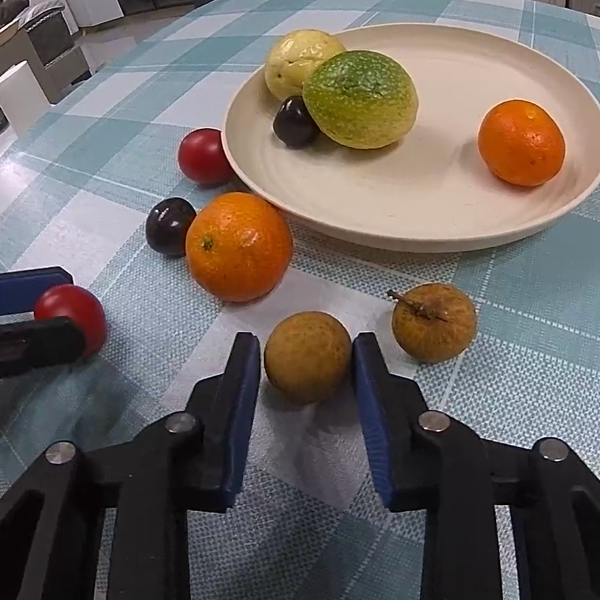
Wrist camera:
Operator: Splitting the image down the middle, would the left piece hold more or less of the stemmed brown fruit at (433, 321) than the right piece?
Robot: less
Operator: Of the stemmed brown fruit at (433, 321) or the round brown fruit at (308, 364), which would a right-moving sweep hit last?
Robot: the stemmed brown fruit
